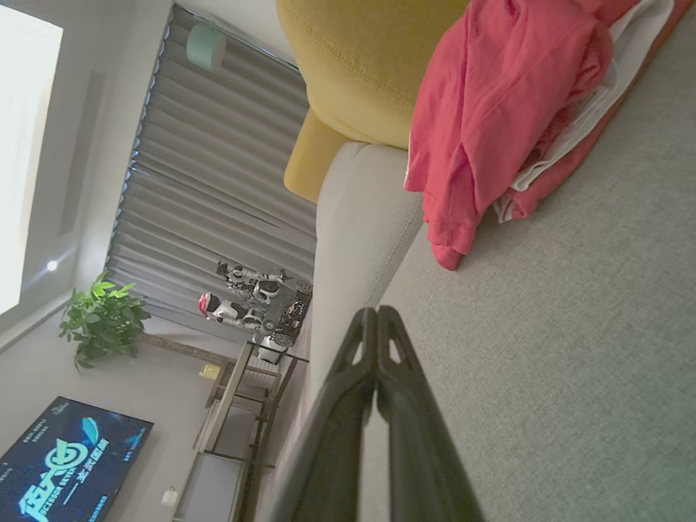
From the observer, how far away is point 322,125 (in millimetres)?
2712

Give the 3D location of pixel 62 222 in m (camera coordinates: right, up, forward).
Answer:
(-2.572, 0.339, 3.371)

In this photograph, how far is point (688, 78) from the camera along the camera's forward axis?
0.526ft

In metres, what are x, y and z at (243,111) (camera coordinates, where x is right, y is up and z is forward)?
(-0.977, 1.401, 3.538)

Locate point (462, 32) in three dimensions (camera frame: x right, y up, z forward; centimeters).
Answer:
(7.7, 15.2, 24.2)

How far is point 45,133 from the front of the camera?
2.780m

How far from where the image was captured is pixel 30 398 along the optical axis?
2612 mm

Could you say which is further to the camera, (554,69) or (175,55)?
(175,55)

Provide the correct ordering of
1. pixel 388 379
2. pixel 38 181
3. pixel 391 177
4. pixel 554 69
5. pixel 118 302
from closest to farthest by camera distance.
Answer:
pixel 388 379 < pixel 554 69 < pixel 391 177 < pixel 38 181 < pixel 118 302

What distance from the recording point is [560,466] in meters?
0.143

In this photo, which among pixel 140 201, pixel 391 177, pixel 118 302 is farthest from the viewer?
pixel 140 201

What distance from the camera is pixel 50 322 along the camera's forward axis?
3351 millimetres

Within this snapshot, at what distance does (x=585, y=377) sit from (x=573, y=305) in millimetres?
37

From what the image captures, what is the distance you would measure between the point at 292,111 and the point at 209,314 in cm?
221.9

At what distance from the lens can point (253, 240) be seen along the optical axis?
3919mm

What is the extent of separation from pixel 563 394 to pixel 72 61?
3.669 meters

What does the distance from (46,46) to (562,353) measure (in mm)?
3355

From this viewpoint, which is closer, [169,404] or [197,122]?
[169,404]

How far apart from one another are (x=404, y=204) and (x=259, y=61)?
336.5 cm

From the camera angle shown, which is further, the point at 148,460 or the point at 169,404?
the point at 169,404

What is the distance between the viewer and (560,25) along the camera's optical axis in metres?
0.176

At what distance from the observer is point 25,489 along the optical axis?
80.94 inches

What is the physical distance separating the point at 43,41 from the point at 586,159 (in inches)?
129.08
